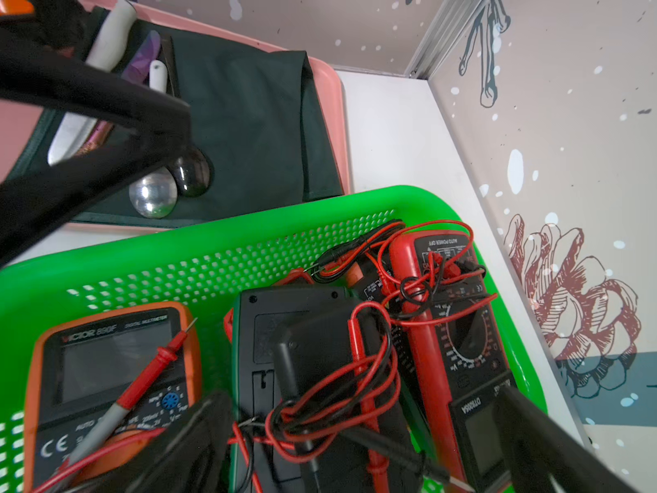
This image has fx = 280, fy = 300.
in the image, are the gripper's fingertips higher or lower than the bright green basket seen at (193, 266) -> Lower.
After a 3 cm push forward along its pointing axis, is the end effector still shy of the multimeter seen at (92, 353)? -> Yes.
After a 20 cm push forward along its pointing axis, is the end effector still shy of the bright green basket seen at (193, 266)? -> No.
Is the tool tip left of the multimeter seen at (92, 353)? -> No.
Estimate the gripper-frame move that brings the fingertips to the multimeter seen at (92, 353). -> 16.5 cm to the left, then 4.4 cm down, then 5.9 cm forward.
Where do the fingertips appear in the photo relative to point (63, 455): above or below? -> Above.
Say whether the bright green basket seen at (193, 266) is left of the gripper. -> Yes.
